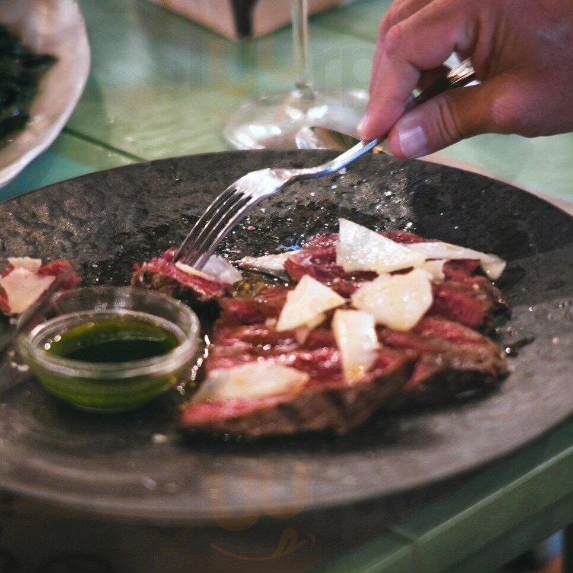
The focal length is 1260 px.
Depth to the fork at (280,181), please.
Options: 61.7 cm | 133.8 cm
61.7 cm
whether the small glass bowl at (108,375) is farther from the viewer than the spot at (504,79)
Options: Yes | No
No
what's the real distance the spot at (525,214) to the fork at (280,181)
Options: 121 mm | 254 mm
121 mm
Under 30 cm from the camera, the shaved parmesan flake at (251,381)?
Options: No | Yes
No
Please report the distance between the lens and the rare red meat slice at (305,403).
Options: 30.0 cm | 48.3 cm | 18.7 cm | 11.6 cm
48.3 cm
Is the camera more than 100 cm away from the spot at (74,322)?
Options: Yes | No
No
